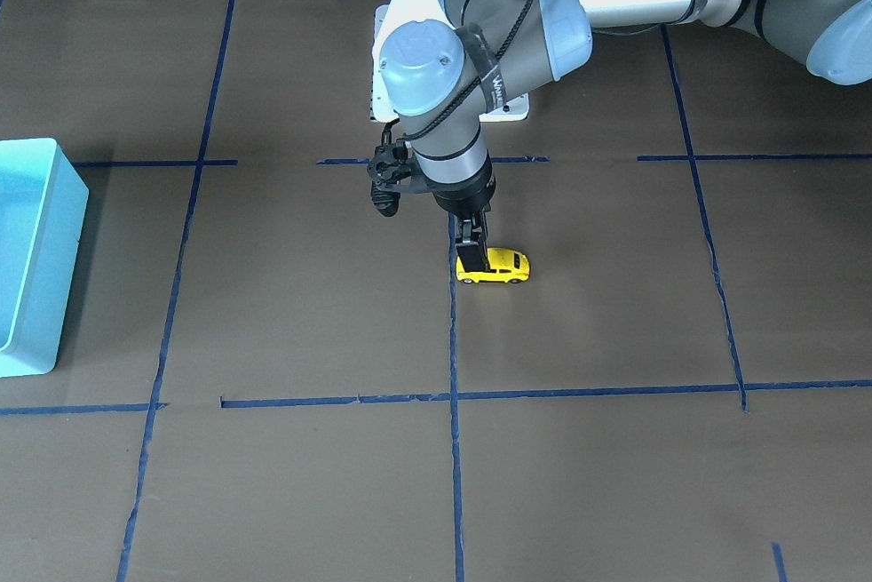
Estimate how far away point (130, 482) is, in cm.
77.1
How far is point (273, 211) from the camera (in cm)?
93.7
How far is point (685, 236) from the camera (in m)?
0.960
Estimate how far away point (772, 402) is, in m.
0.849
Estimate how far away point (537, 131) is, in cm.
102.2
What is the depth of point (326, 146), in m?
0.999
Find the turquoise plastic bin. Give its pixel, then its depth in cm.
(5, 219), 91.1 cm
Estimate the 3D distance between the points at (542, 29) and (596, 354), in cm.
45.6
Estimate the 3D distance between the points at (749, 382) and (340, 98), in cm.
79.2
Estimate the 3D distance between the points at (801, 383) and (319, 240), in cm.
73.1
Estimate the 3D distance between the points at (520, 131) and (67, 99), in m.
0.751
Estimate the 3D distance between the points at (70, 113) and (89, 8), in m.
0.234
